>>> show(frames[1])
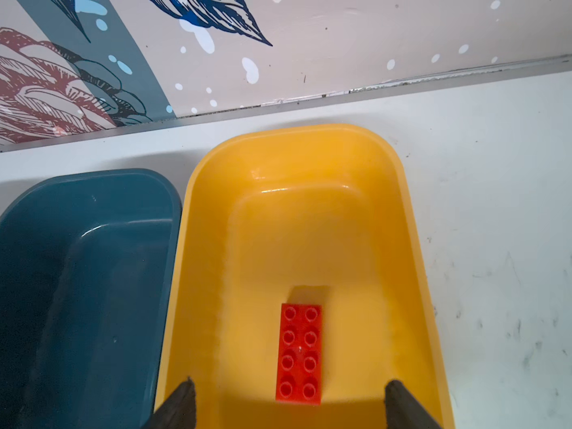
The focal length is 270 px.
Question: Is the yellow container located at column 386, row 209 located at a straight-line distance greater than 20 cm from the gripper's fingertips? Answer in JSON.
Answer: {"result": false}

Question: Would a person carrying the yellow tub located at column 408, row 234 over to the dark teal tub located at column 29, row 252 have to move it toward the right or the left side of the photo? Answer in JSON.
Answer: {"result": "left"}

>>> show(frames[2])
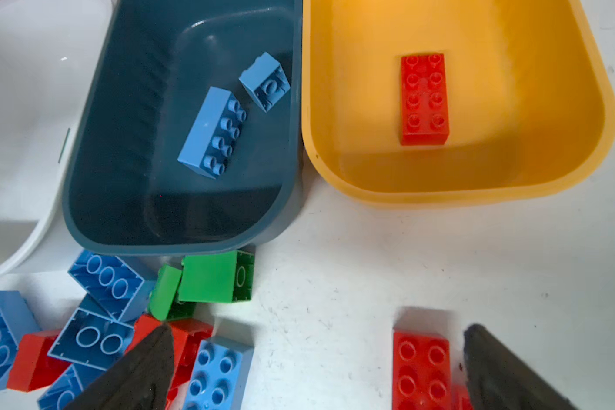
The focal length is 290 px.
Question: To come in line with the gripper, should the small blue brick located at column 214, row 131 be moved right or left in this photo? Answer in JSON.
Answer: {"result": "right"}

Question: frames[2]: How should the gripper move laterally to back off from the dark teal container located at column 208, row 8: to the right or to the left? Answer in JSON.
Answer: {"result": "right"}

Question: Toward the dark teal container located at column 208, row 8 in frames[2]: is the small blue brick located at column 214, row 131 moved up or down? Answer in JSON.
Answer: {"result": "up"}

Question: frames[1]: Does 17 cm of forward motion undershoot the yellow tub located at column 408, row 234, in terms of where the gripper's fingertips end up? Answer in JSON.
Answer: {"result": false}

